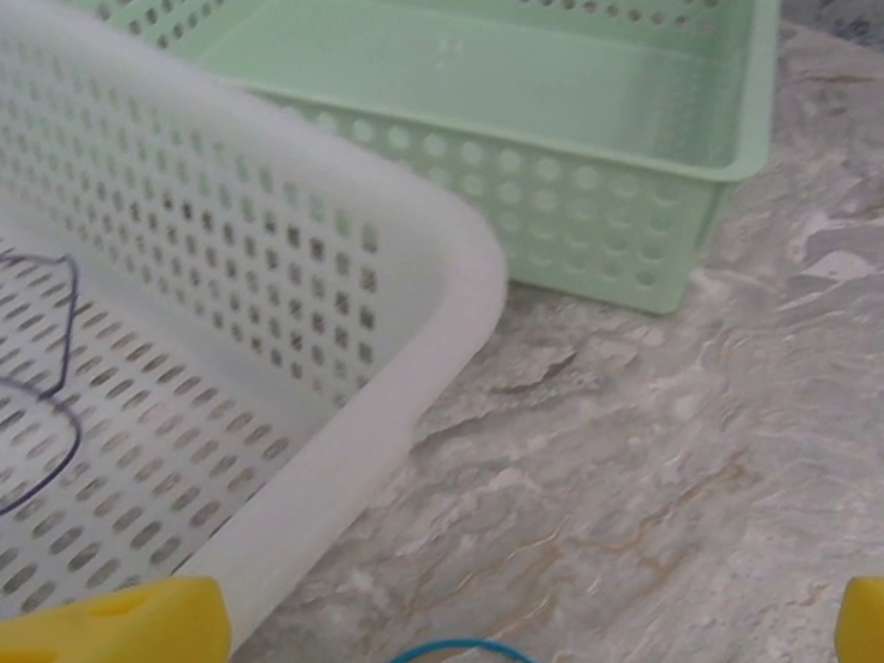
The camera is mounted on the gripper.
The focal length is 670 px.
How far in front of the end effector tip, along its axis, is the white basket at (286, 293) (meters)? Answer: 0.139
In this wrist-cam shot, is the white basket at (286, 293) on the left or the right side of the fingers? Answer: left
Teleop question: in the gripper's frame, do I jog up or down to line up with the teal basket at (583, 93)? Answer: up
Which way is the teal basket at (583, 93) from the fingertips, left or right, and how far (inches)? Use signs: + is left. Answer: -1.3
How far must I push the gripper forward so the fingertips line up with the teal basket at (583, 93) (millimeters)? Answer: 365
